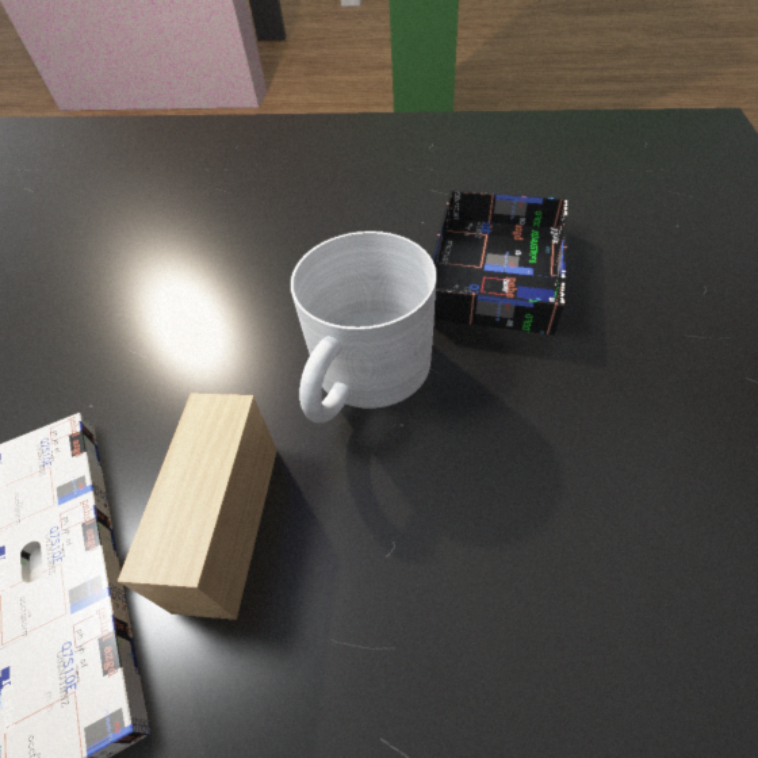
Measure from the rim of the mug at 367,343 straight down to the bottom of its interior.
About 5.8 cm.
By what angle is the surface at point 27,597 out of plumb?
About 90°.
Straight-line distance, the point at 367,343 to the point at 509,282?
About 14.2 cm.
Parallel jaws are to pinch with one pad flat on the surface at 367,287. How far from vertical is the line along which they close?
About 88°.
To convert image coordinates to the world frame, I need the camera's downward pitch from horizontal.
About 52°.
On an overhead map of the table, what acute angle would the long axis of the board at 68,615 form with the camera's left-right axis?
About 63°.
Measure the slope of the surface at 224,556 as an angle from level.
About 90°.
